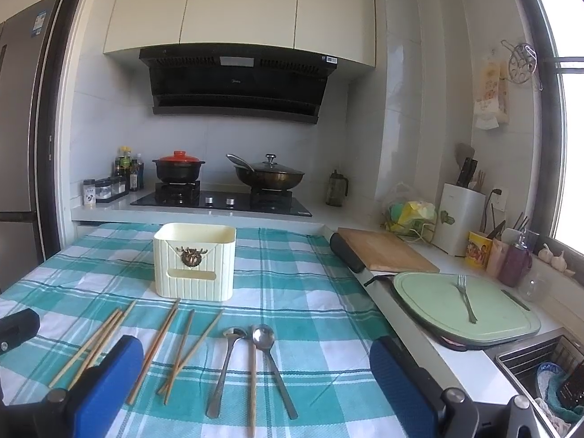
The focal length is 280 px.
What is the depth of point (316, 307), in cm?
55.1
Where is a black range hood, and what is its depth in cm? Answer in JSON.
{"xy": [193, 77], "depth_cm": 112.2}
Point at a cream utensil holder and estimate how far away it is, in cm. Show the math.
Location: (193, 257)
Opposite edges: (154, 259), (234, 264)
Span in pixels = √((234 - 154)² + (264 - 259)²) = 80 px
Physical span ≈ 15.8 cm
Distance from the camera = focal length · physical span / span in pixels = 280 · 15.8 / 80 = 55.3 cm
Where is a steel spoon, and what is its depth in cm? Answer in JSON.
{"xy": [233, 334], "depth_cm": 43.9}
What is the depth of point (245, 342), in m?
0.439
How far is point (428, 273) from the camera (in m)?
0.582
